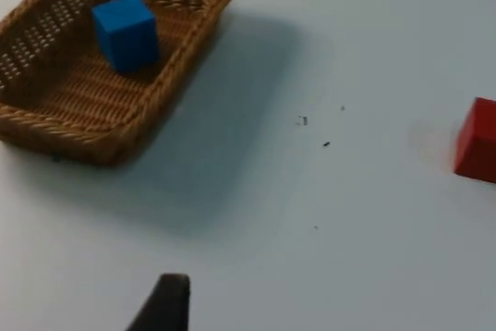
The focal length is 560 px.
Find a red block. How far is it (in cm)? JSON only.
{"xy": [482, 139], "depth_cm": 45.5}
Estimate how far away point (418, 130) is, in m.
0.526
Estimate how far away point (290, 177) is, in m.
0.494
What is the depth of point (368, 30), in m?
0.630
